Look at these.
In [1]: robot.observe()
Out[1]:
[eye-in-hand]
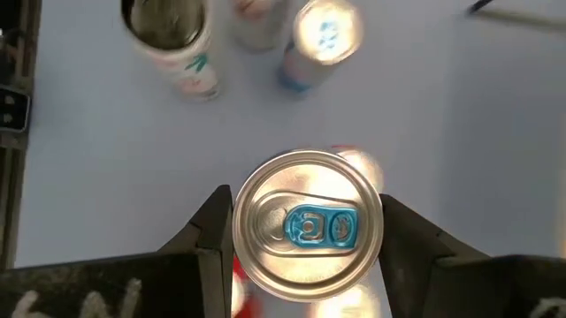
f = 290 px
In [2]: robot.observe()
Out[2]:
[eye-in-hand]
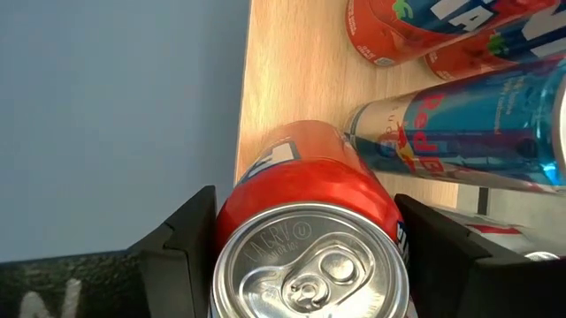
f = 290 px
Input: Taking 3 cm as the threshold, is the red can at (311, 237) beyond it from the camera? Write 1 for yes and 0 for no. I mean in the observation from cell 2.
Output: 1
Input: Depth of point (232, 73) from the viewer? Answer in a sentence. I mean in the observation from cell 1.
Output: It's 33.7 cm away.
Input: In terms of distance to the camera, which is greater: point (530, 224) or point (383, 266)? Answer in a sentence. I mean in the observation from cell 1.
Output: Point (530, 224) is deeper.
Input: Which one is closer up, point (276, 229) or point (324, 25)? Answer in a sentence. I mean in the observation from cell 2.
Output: Point (276, 229) is closer.
